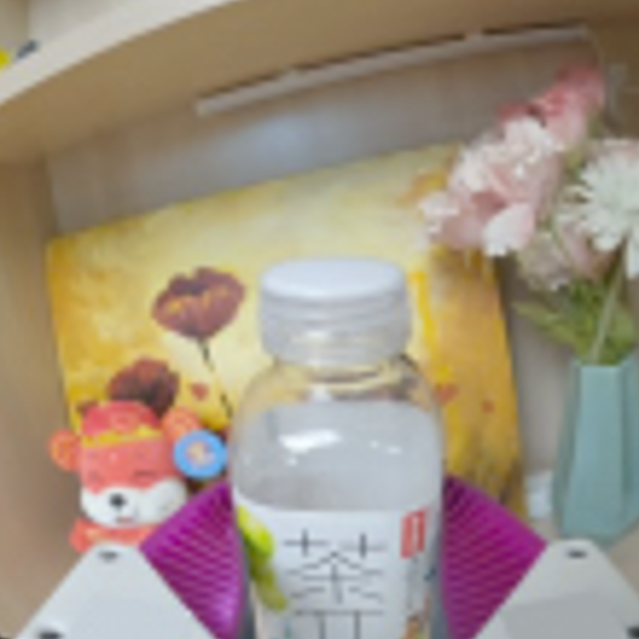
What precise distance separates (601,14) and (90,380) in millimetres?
805

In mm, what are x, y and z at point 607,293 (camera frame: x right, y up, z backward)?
(261, 19, -411)

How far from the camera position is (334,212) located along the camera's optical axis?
55.7 centimetres

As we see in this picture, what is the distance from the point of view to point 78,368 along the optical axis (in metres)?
0.66

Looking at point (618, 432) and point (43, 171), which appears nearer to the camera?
point (618, 432)

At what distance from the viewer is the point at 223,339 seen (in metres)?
0.60

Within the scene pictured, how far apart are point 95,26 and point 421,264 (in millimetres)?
395

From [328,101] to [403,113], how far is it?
0.304ft

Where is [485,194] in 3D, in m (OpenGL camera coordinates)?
(0.131, 0.097, -0.378)

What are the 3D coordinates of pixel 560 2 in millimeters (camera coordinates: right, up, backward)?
(237, 305, -385)

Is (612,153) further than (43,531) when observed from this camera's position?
No

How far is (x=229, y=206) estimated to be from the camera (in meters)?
0.59

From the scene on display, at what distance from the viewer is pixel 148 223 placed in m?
0.62

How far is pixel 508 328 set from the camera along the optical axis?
1.927 feet

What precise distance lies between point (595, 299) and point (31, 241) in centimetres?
70.8

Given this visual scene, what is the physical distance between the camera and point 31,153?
59.7 cm

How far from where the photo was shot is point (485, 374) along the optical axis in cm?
53.3

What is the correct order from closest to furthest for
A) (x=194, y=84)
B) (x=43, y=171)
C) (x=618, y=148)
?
1. (x=618, y=148)
2. (x=194, y=84)
3. (x=43, y=171)

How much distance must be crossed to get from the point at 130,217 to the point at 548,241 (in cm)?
53.2

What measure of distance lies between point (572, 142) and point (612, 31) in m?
0.31

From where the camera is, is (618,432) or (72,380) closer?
(618,432)

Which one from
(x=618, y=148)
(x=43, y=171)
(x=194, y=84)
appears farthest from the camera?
(x=43, y=171)

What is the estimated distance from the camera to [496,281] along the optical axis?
1.869 feet
